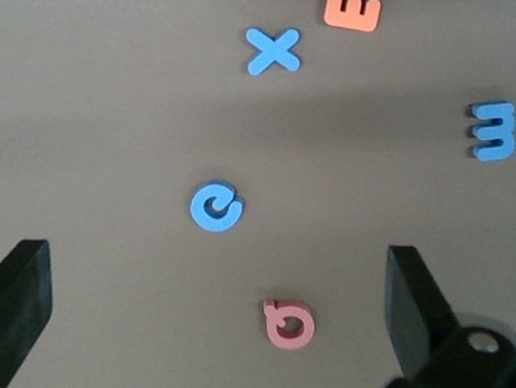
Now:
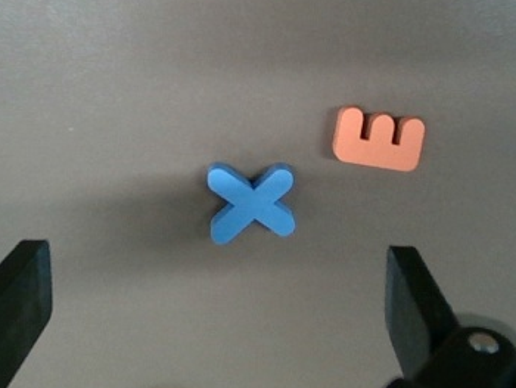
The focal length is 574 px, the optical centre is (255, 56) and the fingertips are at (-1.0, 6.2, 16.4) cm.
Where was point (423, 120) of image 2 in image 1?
[380, 0]
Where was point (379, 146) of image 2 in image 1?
[351, 16]
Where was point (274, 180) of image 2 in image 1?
[287, 37]
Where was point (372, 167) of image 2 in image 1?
[347, 28]
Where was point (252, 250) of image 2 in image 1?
[273, 79]
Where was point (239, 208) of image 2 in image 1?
[265, 53]
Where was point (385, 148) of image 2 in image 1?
[355, 16]
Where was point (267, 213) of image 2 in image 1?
[282, 56]
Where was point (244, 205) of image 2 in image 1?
[269, 51]
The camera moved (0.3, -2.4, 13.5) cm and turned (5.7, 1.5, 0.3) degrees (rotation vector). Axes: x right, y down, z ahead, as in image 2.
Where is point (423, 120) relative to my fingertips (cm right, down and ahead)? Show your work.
Same point in image 1: (380, 0)
Lens distortion: small
With the camera's turn undone = (380, 0) rotated by (-5.7, -1.5, -0.3) degrees = (364, 57)
Parallax in y = 57 − 120 = -63 px
Pixels from centre = 57 − 56 = 1 px
Depth = (focal length × move down − pixels from centre × move ahead) / parallax = (574 × (-2.4) − 1 × 13.5) / (-63) = (-1377.6 − 13.5) / (-63) = -1391.1 / (-63) = 22.1 cm
Right of the camera = (x − centre x) × depth / focal length = (423 − 255) × 22.1 / 574 = 6.5 cm
Down from the camera = (y − centre y) × depth / focal length = (120 − 56) × 22.1 / 574 = 2.5 cm
Offset = (right, down, depth) − fingertips = (6.5, 2.5, 22.1) − (-1.0, 6.2, 16.4) = (7.5, -3.7, 5.7) cm
Between the fingers? no
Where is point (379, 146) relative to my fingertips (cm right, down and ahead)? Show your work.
Same point in image 1: (351, 16)
Lens distortion: small
With the camera's turn undone = (351, 16) rotated by (-5.7, -1.5, -0.3) degrees = (335, 73)
Parallax in y = 73 − 146 = -73 px
Pixels from centre = 73 − 56 = 17 px
Depth = (focal length × move down − pixels from centre × move ahead) / parallax = (574 × (-2.4) − 17 × 13.5) / (-73) = (-1377.6 − 229.5) / (-73) = -1607.1 / (-73) = 22.0 cm
Right of the camera = (x − centre x) × depth / focal length = (379 − 255) × 22.0 / 574 = 4.8 cm
Down from the camera = (y − centre y) × depth / focal length = (146 − 56) × 22.0 / 574 = 3.4 cm
Offset = (right, down, depth) − fingertips = (4.8, 3.4, 22.0) − (-1.0, 6.2, 16.4) = (5.8, -2.8, 5.6) cm
Between the fingers? no
